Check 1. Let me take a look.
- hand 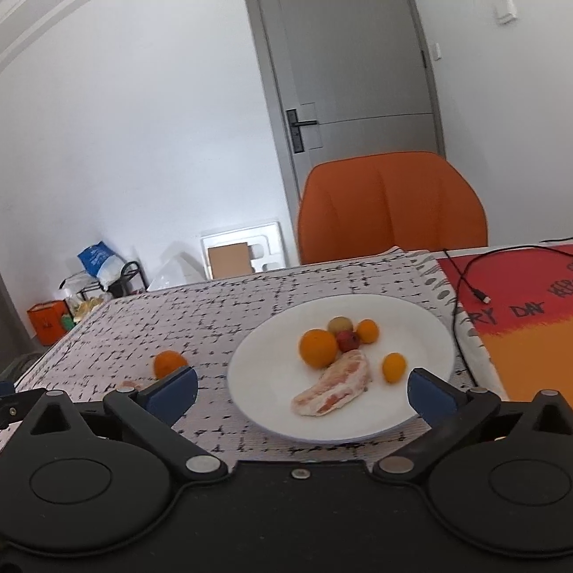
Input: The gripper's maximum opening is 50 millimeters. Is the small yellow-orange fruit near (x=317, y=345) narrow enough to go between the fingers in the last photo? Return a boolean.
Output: True
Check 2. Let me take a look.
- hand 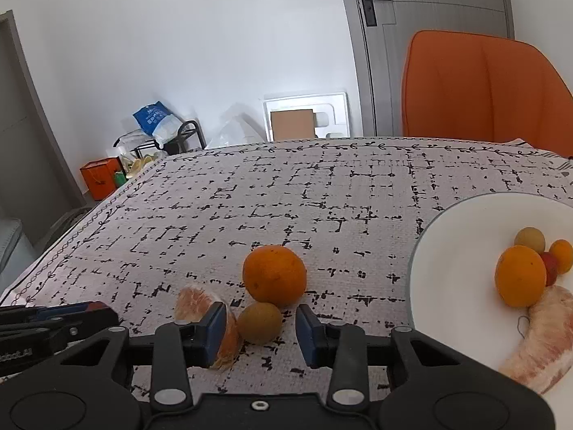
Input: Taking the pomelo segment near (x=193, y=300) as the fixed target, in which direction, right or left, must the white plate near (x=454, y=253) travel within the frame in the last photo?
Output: Left
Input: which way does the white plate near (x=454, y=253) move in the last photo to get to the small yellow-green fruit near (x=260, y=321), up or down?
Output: Down
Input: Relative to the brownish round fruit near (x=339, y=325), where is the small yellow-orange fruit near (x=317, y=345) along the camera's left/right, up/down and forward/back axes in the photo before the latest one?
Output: Left: 25 millimeters, down: 16 millimeters and back: 32 millimeters
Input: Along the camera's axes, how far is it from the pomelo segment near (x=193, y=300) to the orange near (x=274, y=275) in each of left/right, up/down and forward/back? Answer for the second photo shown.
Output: Right: 55 millimeters, up: 21 millimeters and back: 18 millimeters
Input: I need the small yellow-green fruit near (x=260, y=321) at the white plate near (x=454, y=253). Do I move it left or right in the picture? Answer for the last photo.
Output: Right
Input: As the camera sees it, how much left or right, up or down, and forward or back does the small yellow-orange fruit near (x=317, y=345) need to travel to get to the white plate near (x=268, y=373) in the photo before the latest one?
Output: Left: 48 millimeters, down: 29 millimeters and forward: 4 millimeters
